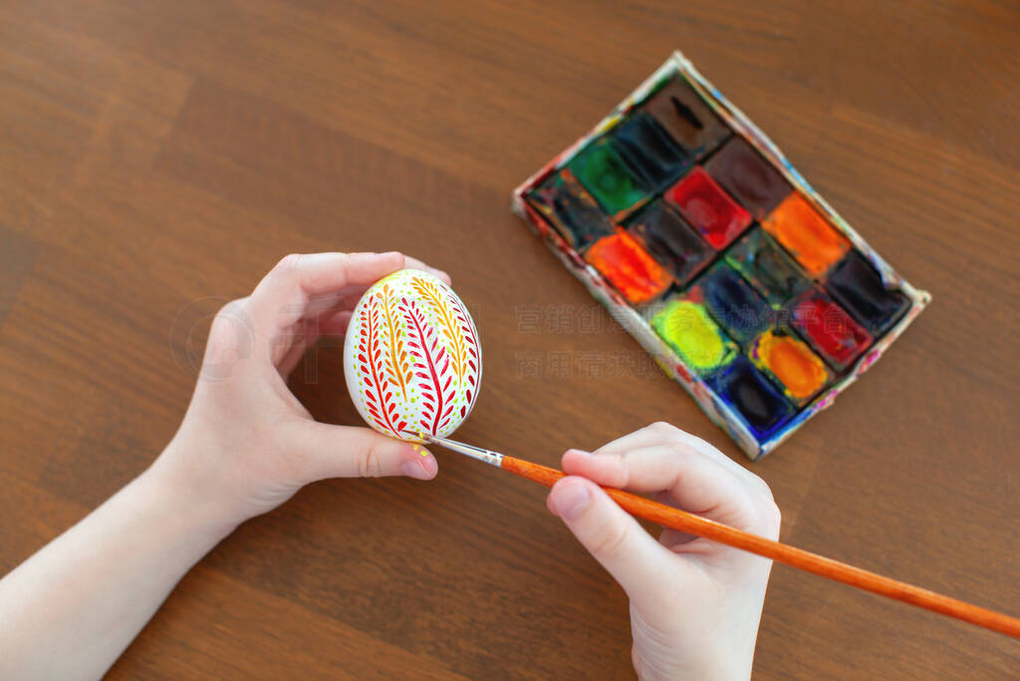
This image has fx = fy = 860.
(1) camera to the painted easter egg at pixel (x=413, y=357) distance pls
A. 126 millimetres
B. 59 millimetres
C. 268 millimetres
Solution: C.
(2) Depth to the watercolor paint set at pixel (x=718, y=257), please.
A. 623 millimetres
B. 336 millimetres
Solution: B.
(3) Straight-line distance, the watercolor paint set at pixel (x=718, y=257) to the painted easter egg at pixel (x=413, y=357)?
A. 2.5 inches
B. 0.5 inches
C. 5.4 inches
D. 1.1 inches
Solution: C.
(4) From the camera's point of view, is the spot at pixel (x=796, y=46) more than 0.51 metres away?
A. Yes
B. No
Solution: B.
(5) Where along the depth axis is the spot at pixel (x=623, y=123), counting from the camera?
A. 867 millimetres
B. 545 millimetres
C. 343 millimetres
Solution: C.
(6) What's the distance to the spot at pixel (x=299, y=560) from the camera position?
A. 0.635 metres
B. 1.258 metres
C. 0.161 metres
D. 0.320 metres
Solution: D.
